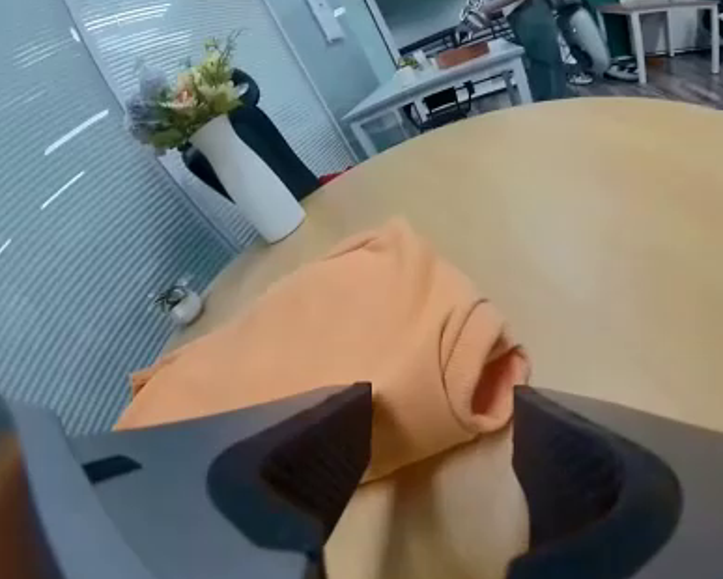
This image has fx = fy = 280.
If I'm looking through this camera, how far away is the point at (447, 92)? Roughly 1.72 m.
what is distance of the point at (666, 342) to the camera Roughly 0.10 m.
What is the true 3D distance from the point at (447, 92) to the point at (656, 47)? Roughly 2.80 m.
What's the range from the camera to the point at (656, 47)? Roughly 1.27 m.
